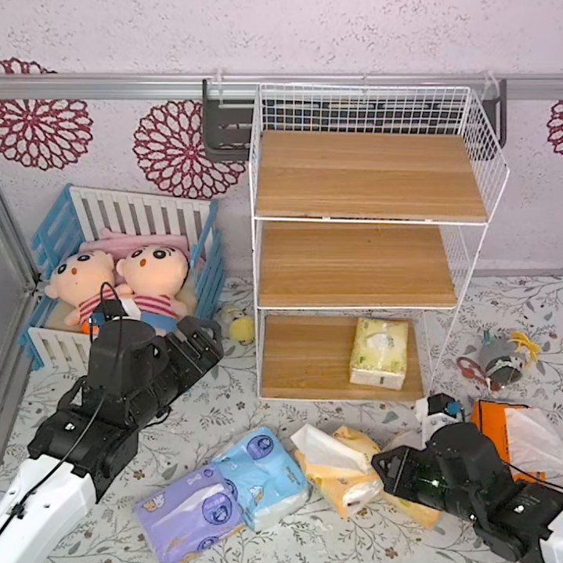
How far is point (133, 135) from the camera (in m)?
1.038
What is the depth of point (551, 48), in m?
0.930
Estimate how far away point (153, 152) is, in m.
1.065
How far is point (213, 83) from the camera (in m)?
0.930
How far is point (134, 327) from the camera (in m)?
0.605
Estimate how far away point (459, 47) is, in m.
0.924
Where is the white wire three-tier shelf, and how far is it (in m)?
(370, 205), 0.740 m
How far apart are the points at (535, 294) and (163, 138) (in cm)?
80.9
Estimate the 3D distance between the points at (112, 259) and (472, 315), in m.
0.713
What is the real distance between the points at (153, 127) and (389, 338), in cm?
56.0
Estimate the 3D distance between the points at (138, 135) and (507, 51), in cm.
63.2
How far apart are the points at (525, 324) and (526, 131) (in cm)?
36.7
